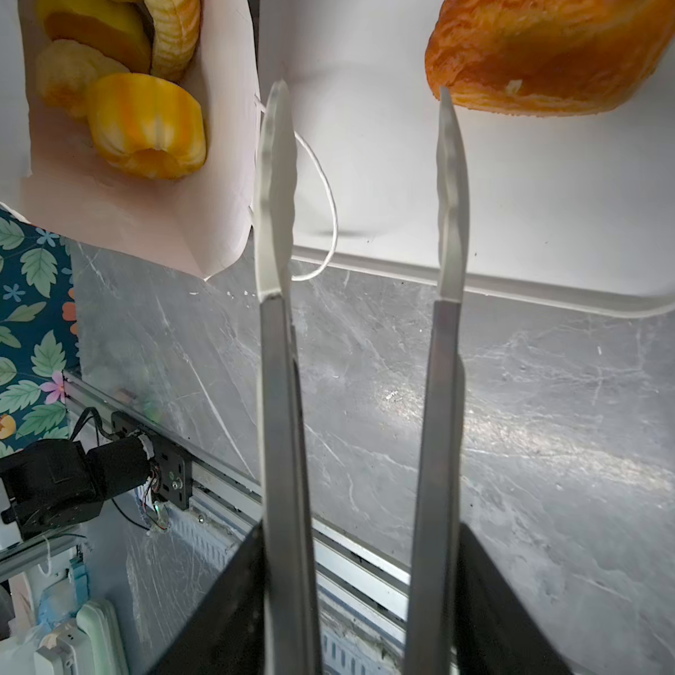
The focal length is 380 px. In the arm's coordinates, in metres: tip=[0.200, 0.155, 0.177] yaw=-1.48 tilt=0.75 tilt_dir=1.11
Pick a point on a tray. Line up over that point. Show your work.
Tray: pixel (582, 204)
Spot straight below the gripper: (354, 542)
Error right in the image ~ 0.023 m
Error up in the image ~ 0.098 m
Image right, in the arm's axes = (cos(yaw), sin(yaw)) = (cos(-1.48), sin(-1.48)) = (0.091, -0.996)
Image up, in the arm's axes = (-sin(yaw), cos(yaw)) = (0.996, 0.091)
Move = error right * image right + error up * image up = 0.023 * (0.091, -0.996) + 0.098 * (0.996, 0.091) = (0.100, -0.014) m
Target = tip + move = (0.200, 0.155) + (0.100, -0.014) = (0.300, 0.141) m
Length of the move = sqrt(0.100**2 + (-0.014)**2) = 0.101 m
Lined up already (within 0.02 m)? 0.101 >= 0.02, so no
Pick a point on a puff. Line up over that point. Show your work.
Puff: pixel (553, 52)
Spot straight below the gripper: (354, 542)
Error right in the image ~ 0.011 m
Error up in the image ~ 0.159 m
Image right, in the arm's axes = (cos(yaw), sin(yaw)) = (cos(-1.48), sin(-1.48)) = (0.091, -0.996)
Image up, in the arm's axes = (-sin(yaw), cos(yaw)) = (0.996, 0.091)
Move = error right * image right + error up * image up = 0.011 * (0.091, -0.996) + 0.159 * (0.996, 0.091) = (0.159, 0.004) m
Target = tip + move = (0.200, 0.155) + (0.159, 0.004) = (0.359, 0.159) m
Length of the move = sqrt(0.159**2 + 0.004**2) = 0.159 m
Lined up already (within 0.02 m)? 0.159 >= 0.02, so no
